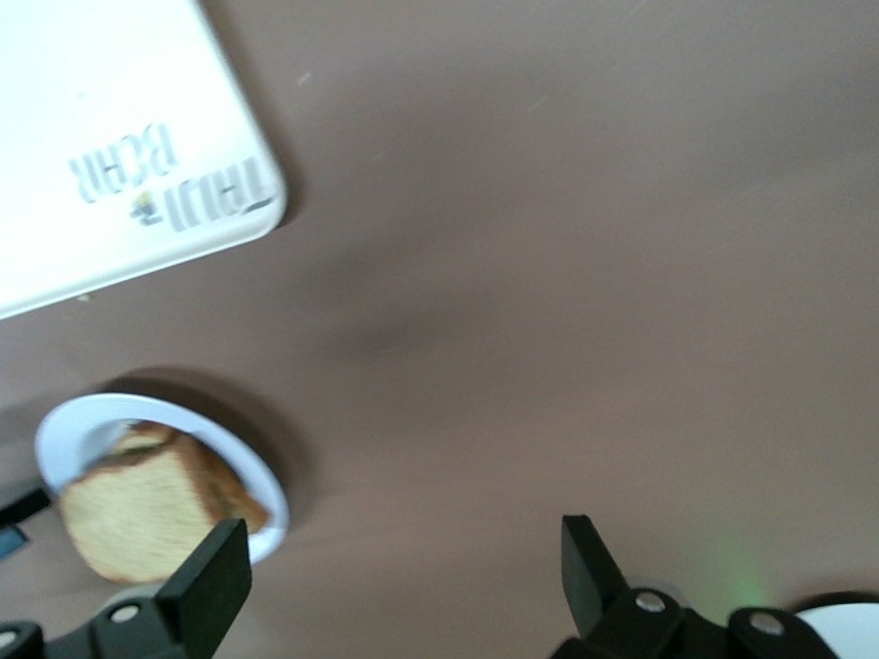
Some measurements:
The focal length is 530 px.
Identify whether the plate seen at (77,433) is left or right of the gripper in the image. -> Left
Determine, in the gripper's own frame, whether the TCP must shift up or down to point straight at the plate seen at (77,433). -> Down
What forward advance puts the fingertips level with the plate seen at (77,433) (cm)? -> 27.0 centimetres
